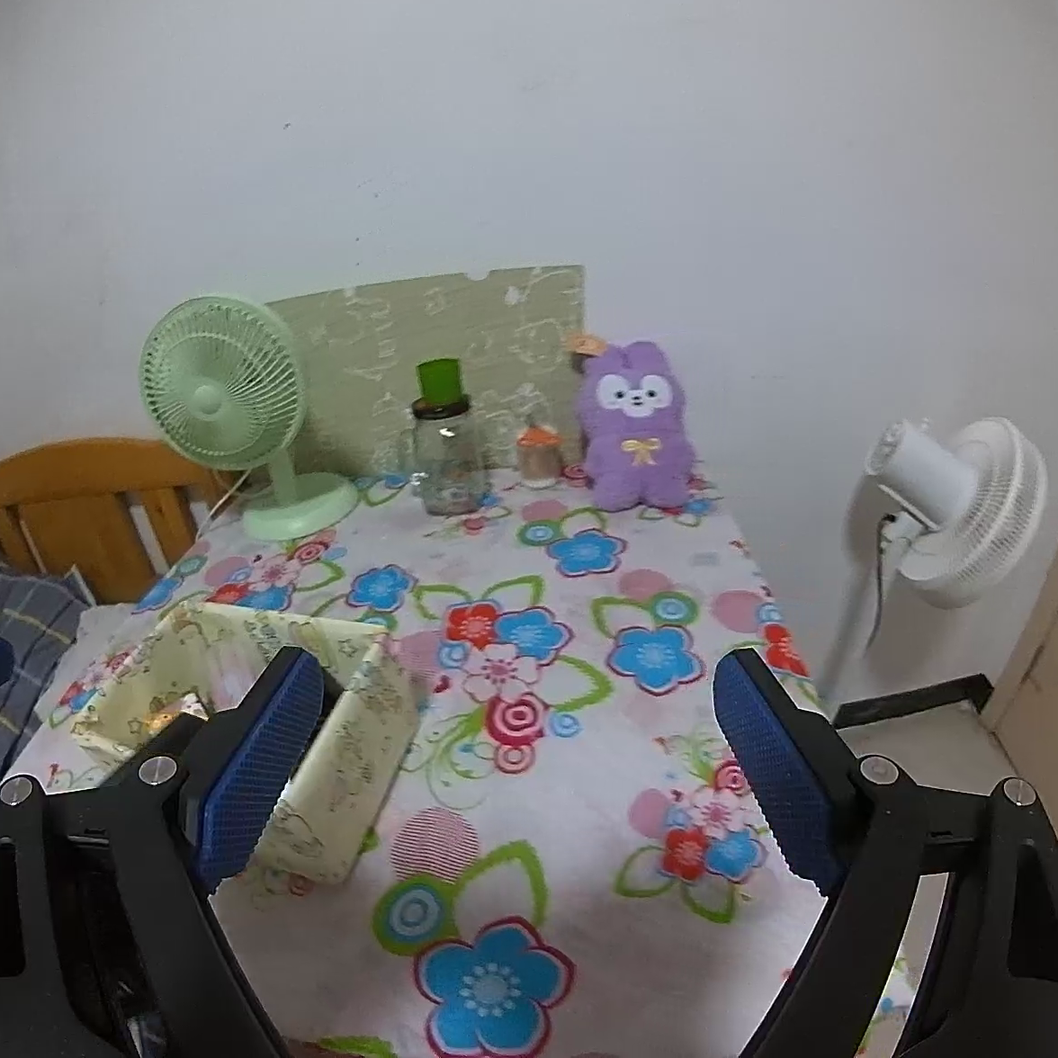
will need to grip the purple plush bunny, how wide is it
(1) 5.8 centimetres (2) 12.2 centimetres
(2)
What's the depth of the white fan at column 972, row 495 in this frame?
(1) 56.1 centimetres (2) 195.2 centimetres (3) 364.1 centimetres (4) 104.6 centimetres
(1)
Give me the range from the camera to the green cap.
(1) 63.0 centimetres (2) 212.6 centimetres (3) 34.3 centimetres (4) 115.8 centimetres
(1)
